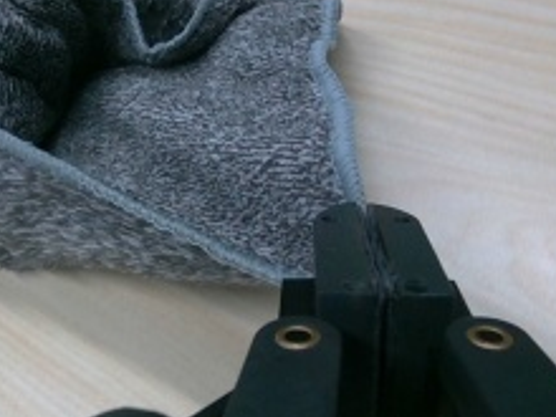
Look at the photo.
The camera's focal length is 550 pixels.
When the cloth located at (x=160, y=147) and point (x=476, y=54) are compared by camera distance, the farther is point (x=476, y=54).
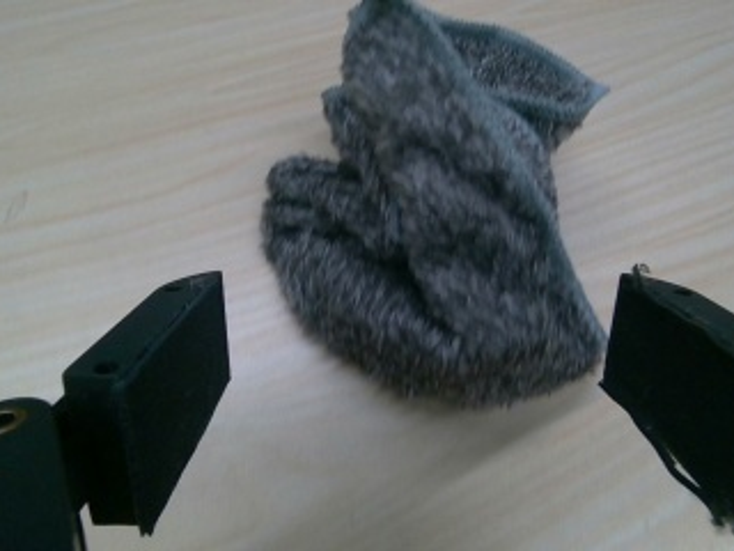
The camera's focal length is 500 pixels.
When the crumpled grey knitted sock located at (x=439, y=251) and point (x=712, y=423) are compared by camera distance, the farther is the crumpled grey knitted sock located at (x=439, y=251).
